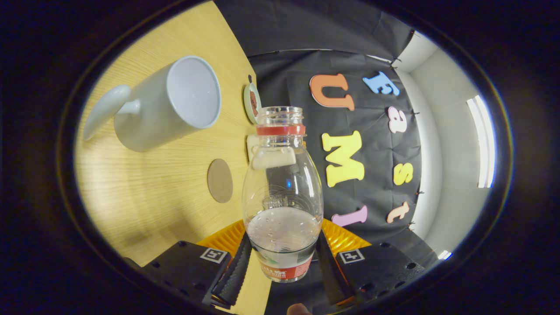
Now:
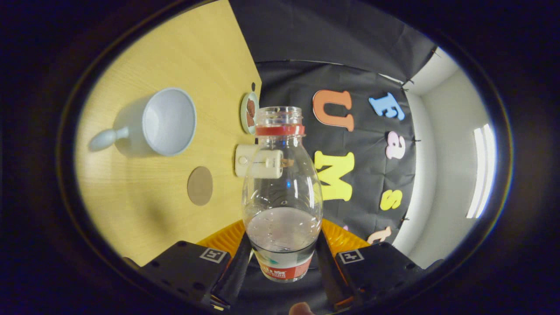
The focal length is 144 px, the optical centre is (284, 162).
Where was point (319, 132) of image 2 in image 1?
[321, 115]
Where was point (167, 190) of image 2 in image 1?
[187, 186]
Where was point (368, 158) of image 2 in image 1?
[373, 134]
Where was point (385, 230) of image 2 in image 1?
[403, 206]
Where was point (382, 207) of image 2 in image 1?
[396, 182]
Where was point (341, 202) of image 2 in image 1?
[356, 182]
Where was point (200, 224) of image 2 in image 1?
[227, 220]
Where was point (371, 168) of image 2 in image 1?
[378, 144]
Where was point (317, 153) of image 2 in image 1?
[324, 135]
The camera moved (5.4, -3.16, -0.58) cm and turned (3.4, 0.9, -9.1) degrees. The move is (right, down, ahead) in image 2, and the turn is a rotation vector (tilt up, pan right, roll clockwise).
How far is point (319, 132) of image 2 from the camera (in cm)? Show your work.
In image 1: (321, 115)
Lens distortion: too large to triangulate
Depth ≈ 83.1 cm
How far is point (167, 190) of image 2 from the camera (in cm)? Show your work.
In image 1: (187, 186)
Lens distortion: too large to triangulate
Depth ≈ 21.8 cm
